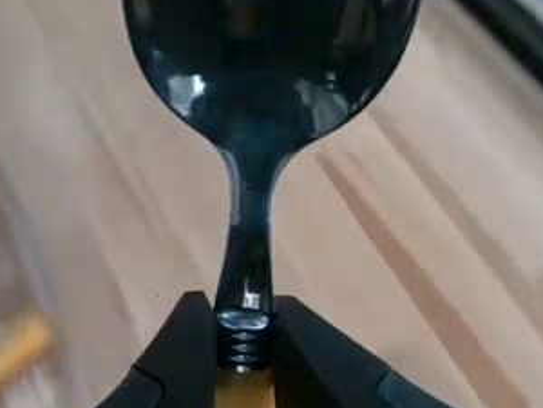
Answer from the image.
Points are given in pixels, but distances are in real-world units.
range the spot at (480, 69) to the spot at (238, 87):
12.5 inches.
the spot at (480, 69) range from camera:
15.1 inches.
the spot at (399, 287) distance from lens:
12.5 inches.
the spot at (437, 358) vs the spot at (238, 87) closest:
The spot at (238, 87).
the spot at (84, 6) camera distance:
16.5 inches.
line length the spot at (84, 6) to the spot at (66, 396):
10.9 inches.
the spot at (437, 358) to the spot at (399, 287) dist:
1.6 inches.
